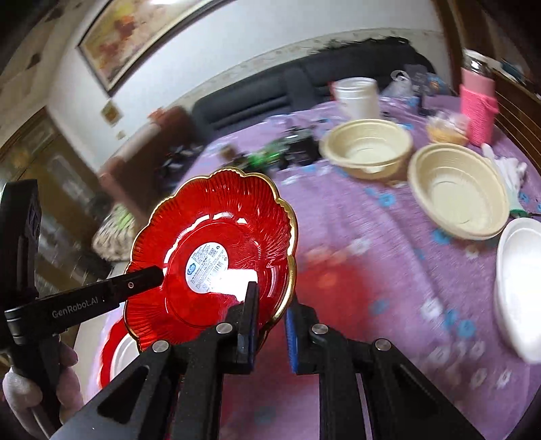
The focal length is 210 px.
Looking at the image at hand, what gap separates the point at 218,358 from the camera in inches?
2.44

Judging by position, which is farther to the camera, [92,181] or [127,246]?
[92,181]

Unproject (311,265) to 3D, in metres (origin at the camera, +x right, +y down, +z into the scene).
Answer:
(0.053, 0.037, 0.240)

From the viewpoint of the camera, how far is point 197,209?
179 millimetres

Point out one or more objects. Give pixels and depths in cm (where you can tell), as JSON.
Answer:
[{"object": "pink knitted holder", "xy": [478, 112]}, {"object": "white plate", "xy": [521, 288]}, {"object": "white tub", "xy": [357, 95], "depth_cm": 28.9}]

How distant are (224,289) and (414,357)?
18.1cm

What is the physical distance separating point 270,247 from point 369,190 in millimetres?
196

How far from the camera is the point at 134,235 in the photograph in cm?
149.8

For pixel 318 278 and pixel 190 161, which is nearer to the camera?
pixel 318 278

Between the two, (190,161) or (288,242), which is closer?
(288,242)

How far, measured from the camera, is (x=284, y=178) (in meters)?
0.364

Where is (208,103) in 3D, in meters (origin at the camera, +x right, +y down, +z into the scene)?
(-0.452, -1.012, 1.338)

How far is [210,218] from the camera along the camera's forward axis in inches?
7.00

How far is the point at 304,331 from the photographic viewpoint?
0.078 meters

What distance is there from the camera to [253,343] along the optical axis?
73mm

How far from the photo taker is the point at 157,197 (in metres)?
1.346

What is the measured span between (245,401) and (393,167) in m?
0.335

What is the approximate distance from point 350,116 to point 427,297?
13.58 inches
